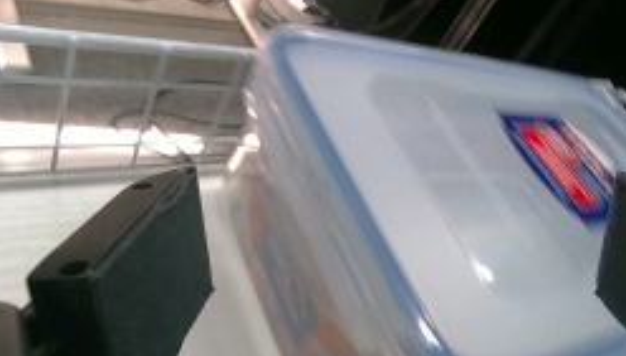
1. How far does the camera sit from the spot at pixel (531,3)? Give it in metres.
about 1.47 m
2. Camera distance of the spot at pixel (8,311)? Give it in metres.
about 0.07 m
3. Between the spot at pixel (34,236) and the spot at pixel (218,18), which is nearer the lens?
the spot at pixel (34,236)
